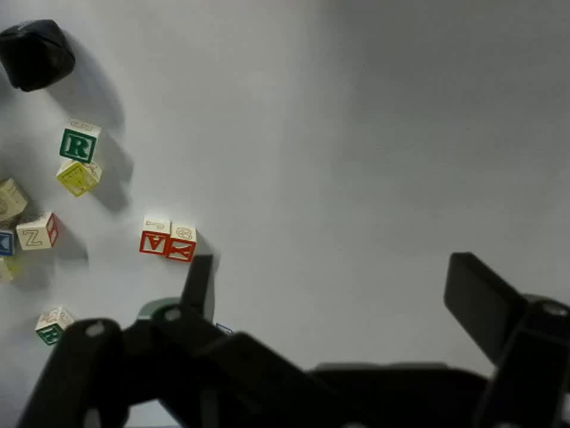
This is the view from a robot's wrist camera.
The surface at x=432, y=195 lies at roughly 22.1 inches from the camera.
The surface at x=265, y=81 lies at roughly 17.5 inches from the camera.
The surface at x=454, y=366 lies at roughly 29.8 inches from the camera.
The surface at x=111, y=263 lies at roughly 20.4 inches from the camera.
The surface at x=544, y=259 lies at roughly 25.9 inches from the camera.
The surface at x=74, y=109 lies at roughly 16.5 inches from the camera.
